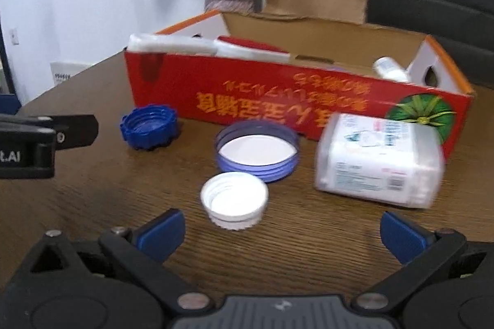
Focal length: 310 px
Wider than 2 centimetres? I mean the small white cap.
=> Yes
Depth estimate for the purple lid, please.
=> 24.9 centimetres
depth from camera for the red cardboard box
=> 25.7 centimetres
